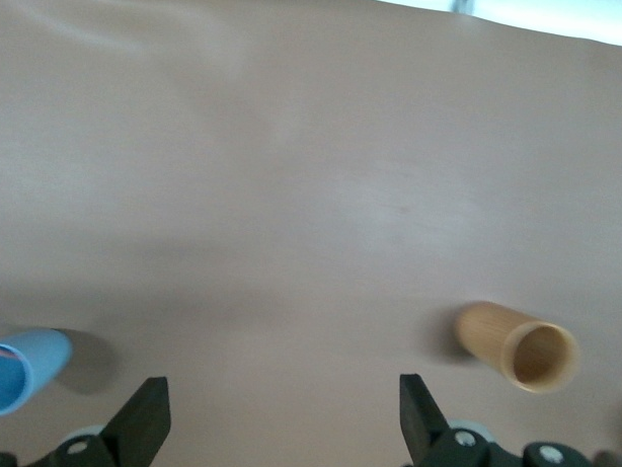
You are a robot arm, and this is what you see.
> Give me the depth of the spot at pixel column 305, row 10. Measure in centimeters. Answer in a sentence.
In camera coordinates, the spot at pixel column 305, row 10 has a depth of 52.5 cm.
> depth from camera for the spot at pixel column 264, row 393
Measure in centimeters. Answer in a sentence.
From the viewpoint of this photo, the spot at pixel column 264, row 393 is 54.1 cm away.
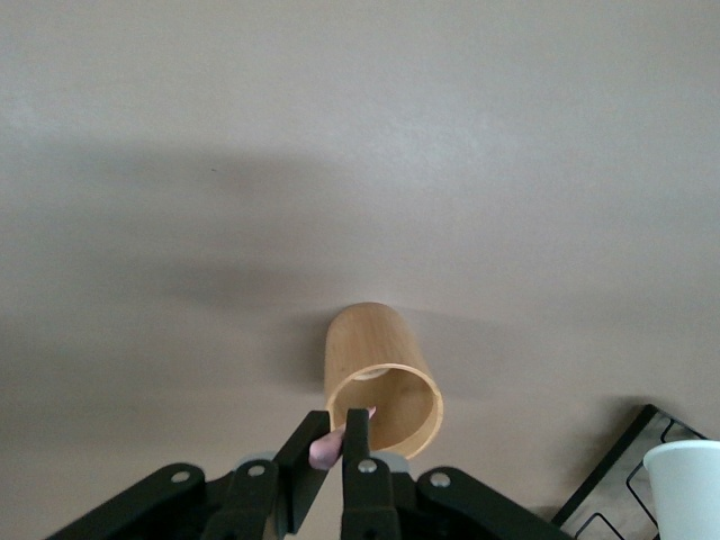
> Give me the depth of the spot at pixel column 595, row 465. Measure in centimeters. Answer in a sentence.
In camera coordinates, the spot at pixel column 595, row 465 has a depth of 46.5 cm.
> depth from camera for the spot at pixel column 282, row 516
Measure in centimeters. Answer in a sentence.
From the viewpoint of this photo, the spot at pixel column 282, row 516 is 9.3 cm away.
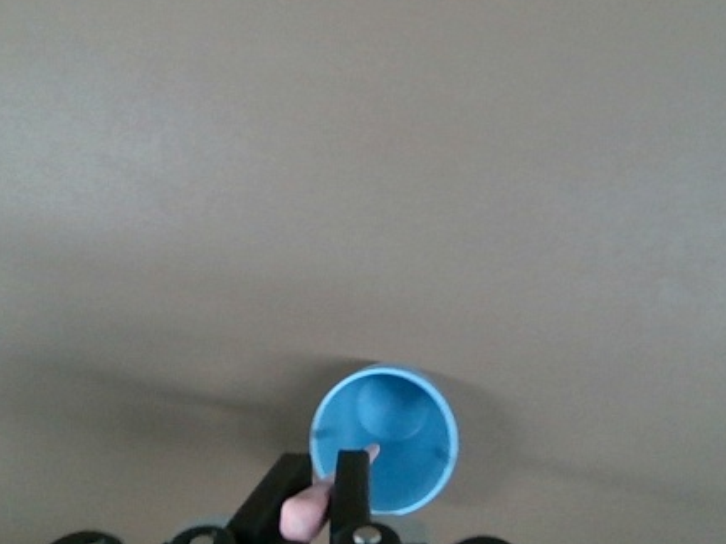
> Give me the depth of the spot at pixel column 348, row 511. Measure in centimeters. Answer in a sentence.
In camera coordinates, the spot at pixel column 348, row 511 has a depth of 13.1 cm.
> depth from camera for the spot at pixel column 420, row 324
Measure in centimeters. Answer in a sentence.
From the viewpoint of this photo, the spot at pixel column 420, row 324 is 45.0 cm away.
